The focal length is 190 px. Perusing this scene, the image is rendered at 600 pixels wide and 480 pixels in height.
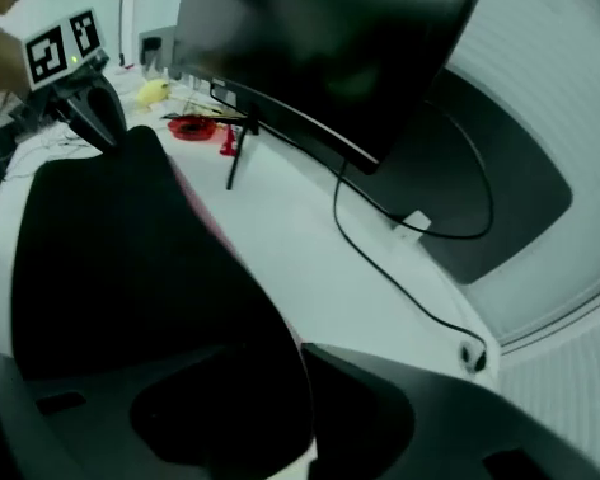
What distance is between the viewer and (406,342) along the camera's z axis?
0.21 metres

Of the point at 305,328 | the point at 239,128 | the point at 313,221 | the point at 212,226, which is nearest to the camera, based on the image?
the point at 305,328

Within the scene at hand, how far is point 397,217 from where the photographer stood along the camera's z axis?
1.107 ft

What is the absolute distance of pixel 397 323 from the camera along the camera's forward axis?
0.742ft

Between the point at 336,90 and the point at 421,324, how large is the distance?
306 mm

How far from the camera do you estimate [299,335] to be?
0.567 feet

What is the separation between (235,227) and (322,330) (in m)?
0.15

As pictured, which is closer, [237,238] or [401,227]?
[237,238]

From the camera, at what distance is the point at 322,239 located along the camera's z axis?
26.5 centimetres

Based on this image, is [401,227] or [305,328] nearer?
[305,328]

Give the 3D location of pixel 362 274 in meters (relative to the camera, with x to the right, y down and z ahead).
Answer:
(0.085, 0.046, 0.253)

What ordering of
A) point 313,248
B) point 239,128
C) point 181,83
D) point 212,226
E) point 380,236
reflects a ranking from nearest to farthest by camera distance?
point 212,226
point 313,248
point 380,236
point 239,128
point 181,83

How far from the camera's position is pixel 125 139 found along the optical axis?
0.664 feet

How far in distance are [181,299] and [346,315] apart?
17.3cm

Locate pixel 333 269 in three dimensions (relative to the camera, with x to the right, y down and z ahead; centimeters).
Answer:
(4.3, 3.7, 23.9)

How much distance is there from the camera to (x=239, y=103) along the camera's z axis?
0.40 m

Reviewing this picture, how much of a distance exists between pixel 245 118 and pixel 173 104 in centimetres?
23.5

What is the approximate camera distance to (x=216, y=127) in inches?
13.76

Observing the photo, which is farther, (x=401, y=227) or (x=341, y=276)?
(x=401, y=227)

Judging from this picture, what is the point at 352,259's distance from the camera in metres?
0.26

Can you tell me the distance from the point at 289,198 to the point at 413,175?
20.4 centimetres

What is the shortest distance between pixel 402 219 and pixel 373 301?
0.18 meters

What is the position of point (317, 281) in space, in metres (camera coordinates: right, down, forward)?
(0.020, 0.048, 0.220)
